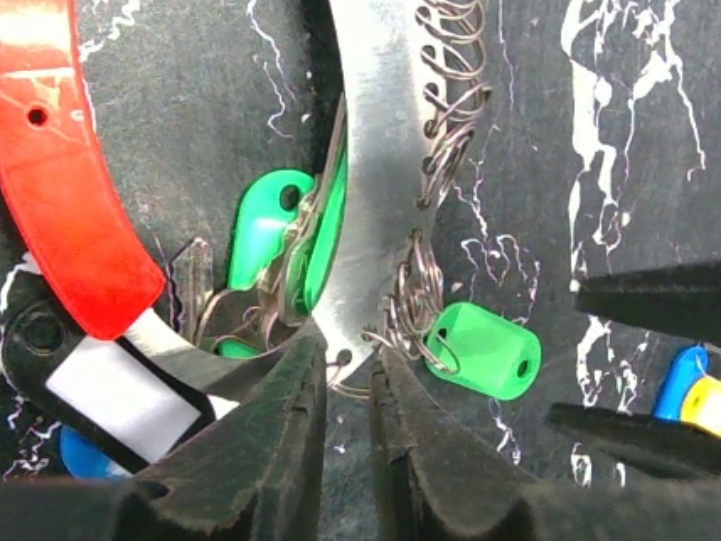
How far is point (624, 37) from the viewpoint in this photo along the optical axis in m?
0.212

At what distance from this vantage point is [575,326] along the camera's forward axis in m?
0.232

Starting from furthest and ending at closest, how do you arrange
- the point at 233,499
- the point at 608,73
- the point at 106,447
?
1. the point at 608,73
2. the point at 106,447
3. the point at 233,499

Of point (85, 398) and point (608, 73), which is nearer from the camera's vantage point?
point (85, 398)

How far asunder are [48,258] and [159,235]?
25 millimetres

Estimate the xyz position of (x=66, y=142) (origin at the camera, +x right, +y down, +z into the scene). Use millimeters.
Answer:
(-50, -22, 124)

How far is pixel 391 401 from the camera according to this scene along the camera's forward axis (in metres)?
0.106

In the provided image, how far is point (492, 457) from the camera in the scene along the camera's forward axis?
87mm

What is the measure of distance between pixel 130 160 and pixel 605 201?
0.148 metres

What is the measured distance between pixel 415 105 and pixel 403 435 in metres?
0.087

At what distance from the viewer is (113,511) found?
0.113 ft

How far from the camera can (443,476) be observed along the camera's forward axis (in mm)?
79

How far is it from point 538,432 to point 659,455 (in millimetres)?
89

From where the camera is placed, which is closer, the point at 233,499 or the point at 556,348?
the point at 233,499

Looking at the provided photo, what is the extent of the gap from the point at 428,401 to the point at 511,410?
0.412ft

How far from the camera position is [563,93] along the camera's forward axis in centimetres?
20.4

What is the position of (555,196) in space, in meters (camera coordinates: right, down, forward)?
(0.056, -0.021, 0.211)

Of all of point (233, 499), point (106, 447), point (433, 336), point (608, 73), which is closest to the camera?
point (233, 499)

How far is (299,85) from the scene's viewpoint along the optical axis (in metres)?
0.156

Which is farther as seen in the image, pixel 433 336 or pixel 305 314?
pixel 433 336

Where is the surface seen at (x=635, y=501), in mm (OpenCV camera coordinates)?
(12, 10, 33)

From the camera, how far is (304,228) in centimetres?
15.9

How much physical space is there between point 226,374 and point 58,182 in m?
0.050
